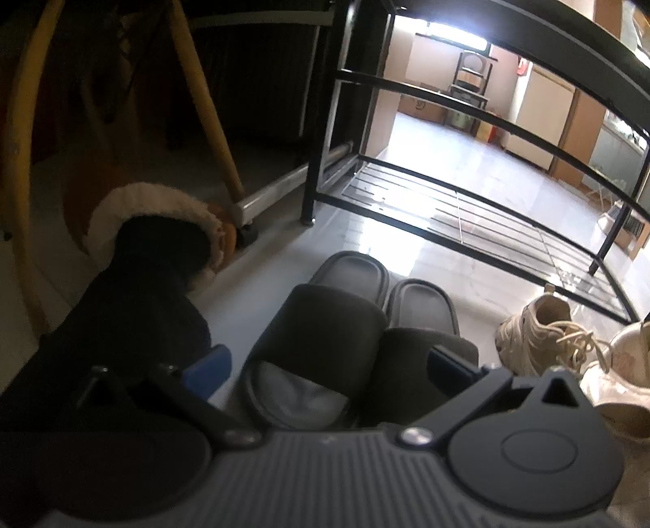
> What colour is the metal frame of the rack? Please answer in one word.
Black
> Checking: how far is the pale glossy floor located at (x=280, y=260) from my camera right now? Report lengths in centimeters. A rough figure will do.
41 cm
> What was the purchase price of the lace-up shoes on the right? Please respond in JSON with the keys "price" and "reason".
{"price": null, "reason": "The price cannot be determined from the photo."}
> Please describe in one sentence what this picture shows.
The picture shows a low view of a glossy tiled floor with dark slide sandals, a pair of pale lace-up shoes and a person's foot in a fleece-lined slipper near a metal rack, with part of a black gripper in the foreground.
